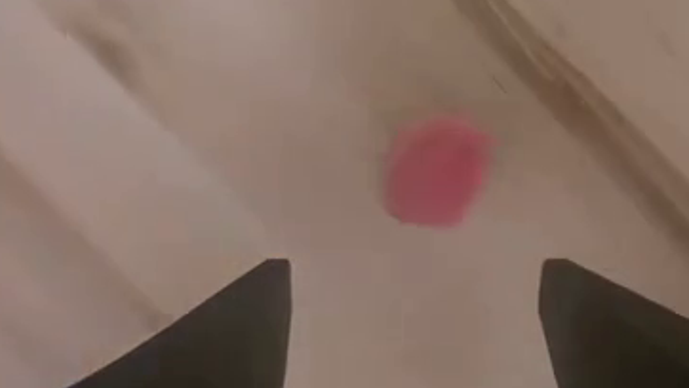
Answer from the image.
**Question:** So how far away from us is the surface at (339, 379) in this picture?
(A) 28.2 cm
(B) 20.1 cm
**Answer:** B

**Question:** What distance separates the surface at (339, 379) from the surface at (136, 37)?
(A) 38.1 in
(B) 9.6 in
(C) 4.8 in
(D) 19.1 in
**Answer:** C

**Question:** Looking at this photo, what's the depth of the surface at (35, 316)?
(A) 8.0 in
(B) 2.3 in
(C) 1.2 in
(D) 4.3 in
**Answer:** A

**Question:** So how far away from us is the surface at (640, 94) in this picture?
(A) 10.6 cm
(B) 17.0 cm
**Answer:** B

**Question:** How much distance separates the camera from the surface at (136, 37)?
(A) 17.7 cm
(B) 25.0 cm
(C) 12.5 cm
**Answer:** A

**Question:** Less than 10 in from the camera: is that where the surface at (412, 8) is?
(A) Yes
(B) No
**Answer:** A

